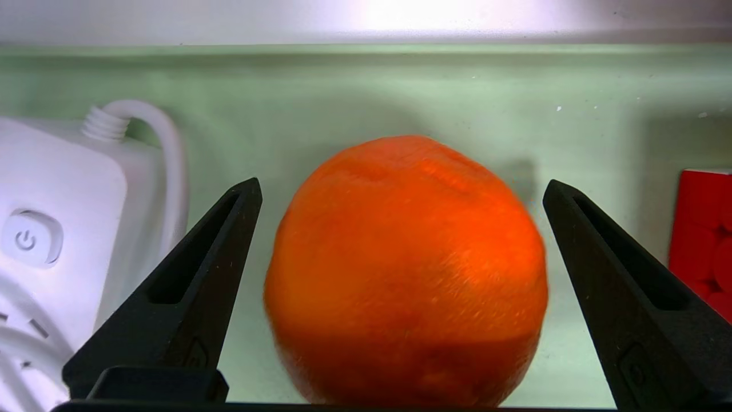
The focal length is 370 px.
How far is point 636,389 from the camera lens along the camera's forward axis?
0.080 meters

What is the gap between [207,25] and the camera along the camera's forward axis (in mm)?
141

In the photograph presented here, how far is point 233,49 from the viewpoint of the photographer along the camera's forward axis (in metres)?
0.142

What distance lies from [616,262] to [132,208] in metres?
0.145

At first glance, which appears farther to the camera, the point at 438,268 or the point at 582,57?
the point at 582,57

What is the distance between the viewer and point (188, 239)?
0.094 meters

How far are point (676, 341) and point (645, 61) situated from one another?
0.372ft

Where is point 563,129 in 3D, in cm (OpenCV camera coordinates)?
(7.4, -3.1, 14.2)

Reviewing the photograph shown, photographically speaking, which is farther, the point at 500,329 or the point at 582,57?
the point at 582,57

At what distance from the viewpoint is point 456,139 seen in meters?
0.144

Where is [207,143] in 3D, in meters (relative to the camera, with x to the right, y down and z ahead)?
(-0.064, -0.027, 0.147)

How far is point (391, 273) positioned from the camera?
3.20 inches

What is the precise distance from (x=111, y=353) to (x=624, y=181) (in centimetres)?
16.9

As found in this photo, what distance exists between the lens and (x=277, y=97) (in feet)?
0.473

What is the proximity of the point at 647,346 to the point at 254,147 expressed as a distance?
0.135 meters

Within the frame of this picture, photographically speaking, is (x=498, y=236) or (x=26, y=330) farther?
(x=26, y=330)

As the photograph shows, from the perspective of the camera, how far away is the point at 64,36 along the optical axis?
0.471ft
